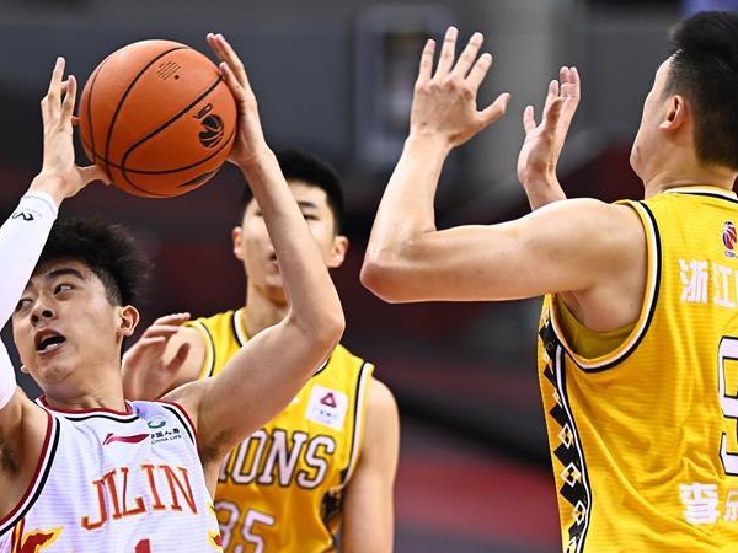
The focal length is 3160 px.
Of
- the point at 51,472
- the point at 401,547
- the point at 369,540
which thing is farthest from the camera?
the point at 401,547

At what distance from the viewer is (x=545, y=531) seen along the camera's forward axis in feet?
84.9

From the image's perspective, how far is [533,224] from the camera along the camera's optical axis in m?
7.02

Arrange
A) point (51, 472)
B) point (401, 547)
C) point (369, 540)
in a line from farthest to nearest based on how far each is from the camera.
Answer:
1. point (401, 547)
2. point (369, 540)
3. point (51, 472)

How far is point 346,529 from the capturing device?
10.2 metres

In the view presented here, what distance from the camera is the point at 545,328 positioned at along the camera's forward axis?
7.58 meters

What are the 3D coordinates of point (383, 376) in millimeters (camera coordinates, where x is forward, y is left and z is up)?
(28739, -129, -912)

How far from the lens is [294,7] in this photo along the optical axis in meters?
30.8

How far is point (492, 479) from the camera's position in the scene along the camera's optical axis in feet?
90.0

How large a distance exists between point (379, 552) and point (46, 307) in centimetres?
295

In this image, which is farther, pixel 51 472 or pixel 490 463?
pixel 490 463

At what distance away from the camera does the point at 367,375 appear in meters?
10.3

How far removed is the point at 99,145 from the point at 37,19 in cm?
2270

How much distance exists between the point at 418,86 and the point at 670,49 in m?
0.74

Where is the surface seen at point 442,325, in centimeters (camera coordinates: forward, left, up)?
(3086, -71, -47)

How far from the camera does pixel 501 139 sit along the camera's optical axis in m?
30.6

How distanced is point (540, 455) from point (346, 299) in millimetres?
3594

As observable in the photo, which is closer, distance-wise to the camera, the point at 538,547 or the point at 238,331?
the point at 238,331

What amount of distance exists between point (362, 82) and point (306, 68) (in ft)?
1.82

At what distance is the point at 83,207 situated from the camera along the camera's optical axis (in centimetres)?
3041

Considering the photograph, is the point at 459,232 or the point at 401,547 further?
the point at 401,547

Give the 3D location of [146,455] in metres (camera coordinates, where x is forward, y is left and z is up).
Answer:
(7.22, 0.51, -0.41)

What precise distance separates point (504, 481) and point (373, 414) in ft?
56.7
